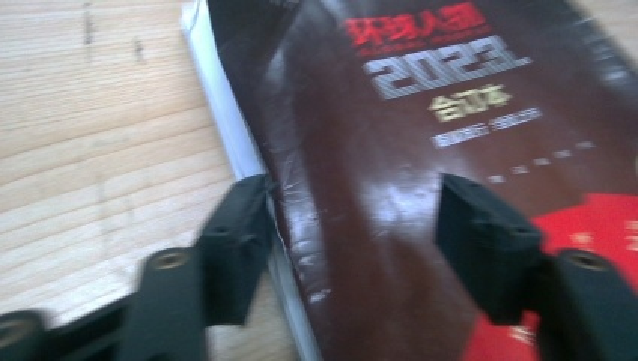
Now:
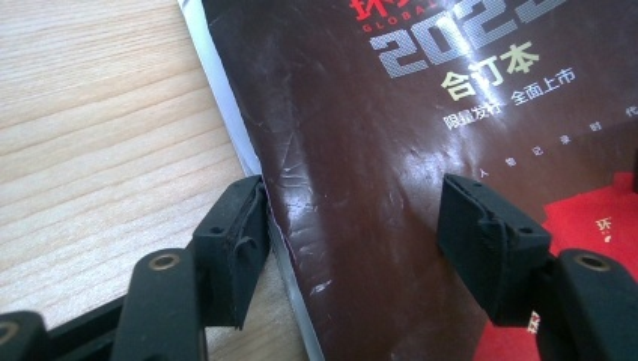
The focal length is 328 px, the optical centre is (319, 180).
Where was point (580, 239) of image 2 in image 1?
out of view
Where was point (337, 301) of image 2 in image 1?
moved
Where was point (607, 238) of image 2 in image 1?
out of view
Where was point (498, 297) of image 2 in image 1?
on the gripper
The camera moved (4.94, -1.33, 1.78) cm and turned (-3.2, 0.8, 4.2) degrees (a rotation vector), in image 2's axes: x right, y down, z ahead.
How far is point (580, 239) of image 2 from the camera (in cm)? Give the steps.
Same point in image 1: out of view, so can't triangulate
Estimated depth ≈ 10.0 cm
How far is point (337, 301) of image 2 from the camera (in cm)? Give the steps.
Same point in image 1: it moved, so can't triangulate
Estimated depth ≈ 8.9 cm
